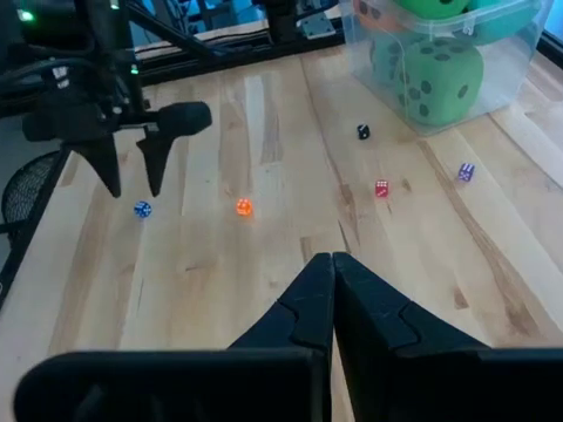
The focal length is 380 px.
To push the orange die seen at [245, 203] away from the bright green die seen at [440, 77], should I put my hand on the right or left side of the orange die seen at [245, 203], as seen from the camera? right
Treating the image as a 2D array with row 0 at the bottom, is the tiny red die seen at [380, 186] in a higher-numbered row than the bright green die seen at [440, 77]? no
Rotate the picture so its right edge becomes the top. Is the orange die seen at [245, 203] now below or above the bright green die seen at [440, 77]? below
